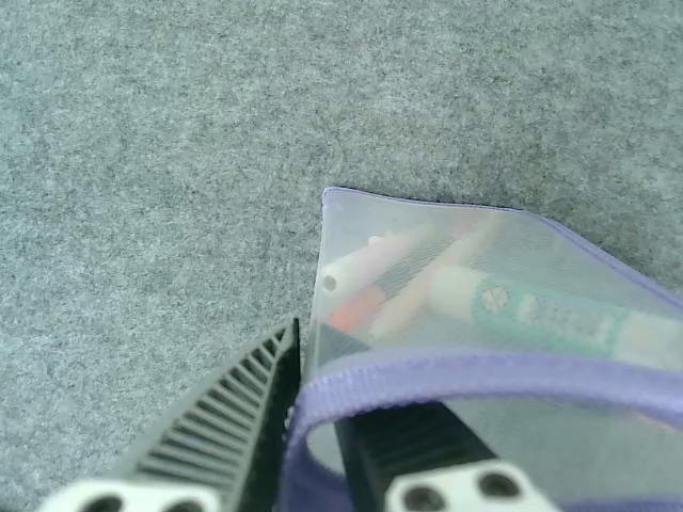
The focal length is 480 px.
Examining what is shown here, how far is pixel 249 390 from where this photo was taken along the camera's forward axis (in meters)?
0.102

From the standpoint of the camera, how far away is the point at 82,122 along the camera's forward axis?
0.972ft

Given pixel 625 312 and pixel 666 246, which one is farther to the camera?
pixel 666 246

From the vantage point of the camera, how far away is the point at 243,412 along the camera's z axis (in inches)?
3.70

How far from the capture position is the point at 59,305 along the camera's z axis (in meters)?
0.280

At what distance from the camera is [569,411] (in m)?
0.253

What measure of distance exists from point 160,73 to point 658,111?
30.6 cm

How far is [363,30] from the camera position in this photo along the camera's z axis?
0.304 metres

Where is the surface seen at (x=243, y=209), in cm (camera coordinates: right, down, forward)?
(-5.7, -2.8, 28.7)

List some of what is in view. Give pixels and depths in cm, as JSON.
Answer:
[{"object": "green-and-white tube", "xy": [534, 314], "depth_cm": 24.9}]

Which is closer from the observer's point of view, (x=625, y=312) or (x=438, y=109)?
(x=625, y=312)

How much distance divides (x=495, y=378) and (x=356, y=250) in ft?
0.591

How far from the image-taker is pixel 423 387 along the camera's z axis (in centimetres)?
8.9

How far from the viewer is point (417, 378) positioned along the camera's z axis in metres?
0.090

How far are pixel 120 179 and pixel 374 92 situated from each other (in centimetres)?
16.3

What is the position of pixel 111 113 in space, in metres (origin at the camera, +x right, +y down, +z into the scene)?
(-0.140, -0.088, 0.297)

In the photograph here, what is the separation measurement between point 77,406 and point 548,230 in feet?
0.931

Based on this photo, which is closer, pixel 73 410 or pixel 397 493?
pixel 397 493
